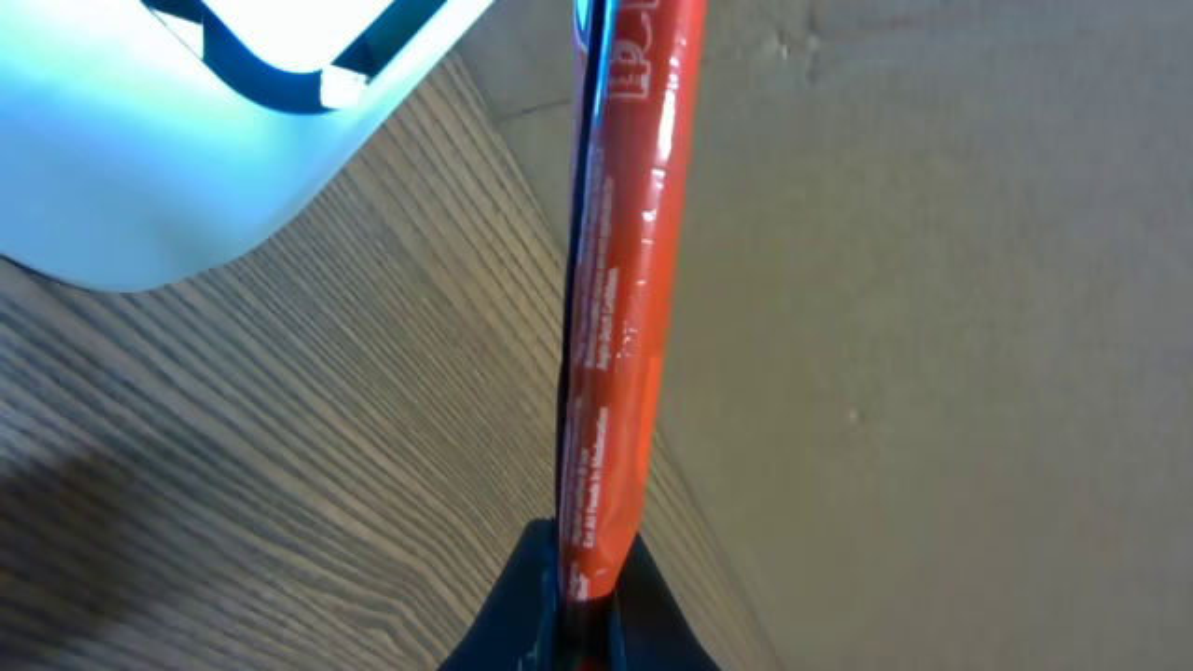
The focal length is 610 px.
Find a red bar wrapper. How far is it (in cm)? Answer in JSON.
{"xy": [640, 140], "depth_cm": 6.1}
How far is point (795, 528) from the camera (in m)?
0.38
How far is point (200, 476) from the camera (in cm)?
13.6
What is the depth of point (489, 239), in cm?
22.1
